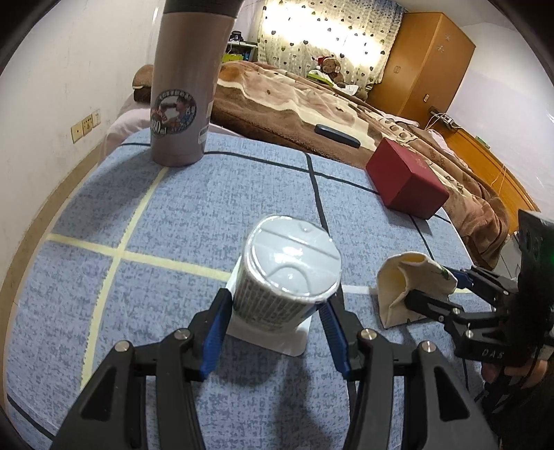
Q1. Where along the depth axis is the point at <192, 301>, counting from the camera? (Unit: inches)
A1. 4.7 inches.

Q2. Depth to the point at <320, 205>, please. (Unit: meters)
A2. 0.216 meters.

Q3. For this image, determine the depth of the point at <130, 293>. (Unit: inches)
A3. 4.3 inches.

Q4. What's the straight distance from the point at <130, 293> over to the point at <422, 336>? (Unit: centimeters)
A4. 23.5 centimeters.

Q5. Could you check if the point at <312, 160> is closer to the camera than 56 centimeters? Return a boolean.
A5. True

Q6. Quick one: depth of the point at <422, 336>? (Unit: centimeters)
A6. 14.5 centimeters.

